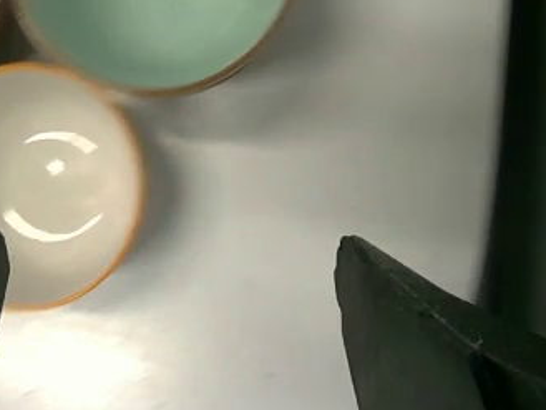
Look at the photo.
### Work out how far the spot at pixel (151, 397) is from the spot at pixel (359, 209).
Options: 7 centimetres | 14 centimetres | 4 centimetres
14 centimetres

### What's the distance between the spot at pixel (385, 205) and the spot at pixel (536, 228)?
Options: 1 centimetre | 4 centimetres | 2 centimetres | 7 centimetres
7 centimetres

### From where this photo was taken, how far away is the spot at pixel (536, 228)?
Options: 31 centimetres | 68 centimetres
31 centimetres

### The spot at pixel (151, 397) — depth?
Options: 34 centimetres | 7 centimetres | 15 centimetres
34 centimetres

